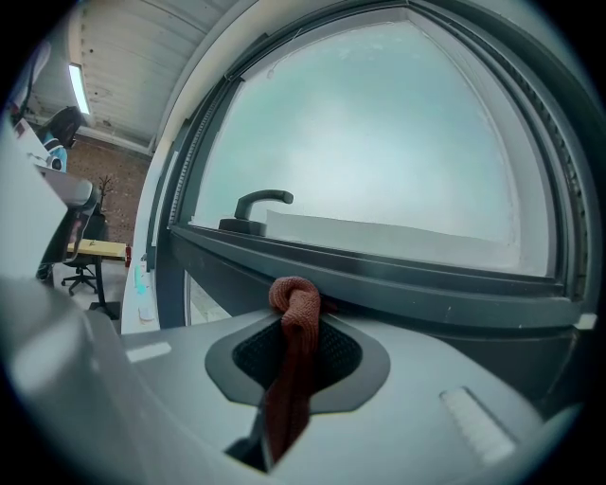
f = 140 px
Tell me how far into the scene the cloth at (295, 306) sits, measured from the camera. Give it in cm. 8.5 cm
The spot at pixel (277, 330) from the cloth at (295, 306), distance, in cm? 1.9 cm
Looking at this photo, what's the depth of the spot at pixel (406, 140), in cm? 13.5 cm
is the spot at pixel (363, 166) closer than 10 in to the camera yes
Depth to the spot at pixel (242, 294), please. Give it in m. 0.149 m
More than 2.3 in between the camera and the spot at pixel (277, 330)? yes
